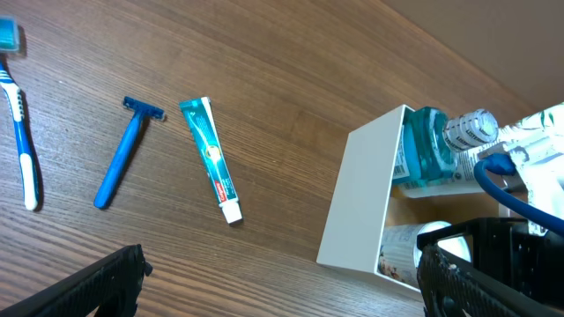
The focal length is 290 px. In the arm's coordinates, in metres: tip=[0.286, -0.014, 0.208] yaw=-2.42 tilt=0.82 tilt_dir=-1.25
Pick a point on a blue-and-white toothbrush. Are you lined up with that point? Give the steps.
Blue-and-white toothbrush: pixel (12, 92)
Where the gripper would land, going straight down: (197, 246)
Error right in the picture ≈ -0.174 m
Error up in the picture ≈ 0.131 m
Picture right, in the arm's axes = (cos(yaw), sin(yaw)) = (cos(-2.42), sin(-2.42)) = (-0.751, -0.661)
Picture up, in the arm's axes = (-sin(yaw), cos(yaw)) = (0.661, -0.751)
Move = error right × picture right + error up × picture up = -0.174 × (-0.751, -0.661) + 0.131 × (0.661, -0.751) = (0.217, 0.017) m
Goal = tip + move = (0.286, -0.014) + (0.217, 0.017) = (0.503, 0.003) m
Length of the move = √(0.217² + 0.017²) = 0.218 m
Lined up (within 0.02 m)? 0.218 ≥ 0.02, so no
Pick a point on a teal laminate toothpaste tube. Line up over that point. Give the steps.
Teal laminate toothpaste tube: pixel (195, 108)
Where the gripper would land, going straight down: (197, 246)
Error right in the picture ≈ -0.017 m
Error up in the picture ≈ 0.146 m
Picture right, in the arm's axes = (cos(yaw), sin(yaw)) = (cos(-2.42), sin(-2.42)) = (-0.751, -0.661)
Picture up, in the arm's axes = (-sin(yaw), cos(yaw)) = (0.661, -0.751)
Move = error right × picture right + error up × picture up = -0.017 × (-0.751, -0.661) + 0.146 × (0.661, -0.751) = (0.109, -0.098) m
Goal = tip + move = (0.286, -0.014) + (0.109, -0.098) = (0.395, -0.112) m
Length of the move = √(0.109² + (-0.098)²) = 0.147 m
Lined up before the move (within 0.02 m)? 0.147 ≥ 0.02, so no
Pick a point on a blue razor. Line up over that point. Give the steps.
Blue razor: pixel (144, 109)
Where the gripper would land, going straight down: (197, 246)
Error right in the picture ≈ -0.067 m
Error up in the picture ≈ 0.134 m
Picture right, in the arm's axes = (cos(yaw), sin(yaw)) = (cos(-2.42), sin(-2.42)) = (-0.751, -0.661)
Picture up, in the arm's axes = (-sin(yaw), cos(yaw)) = (0.661, -0.751)
Move = error right × picture right + error up × picture up = -0.067 × (-0.751, -0.661) + 0.134 × (0.661, -0.751) = (0.139, -0.056) m
Goal = tip + move = (0.286, -0.014) + (0.139, -0.056) = (0.425, -0.070) m
Length of the move = √(0.139² + (-0.056)²) = 0.150 m
Lined up before the move (within 0.02 m)? 0.150 ≥ 0.02, so no
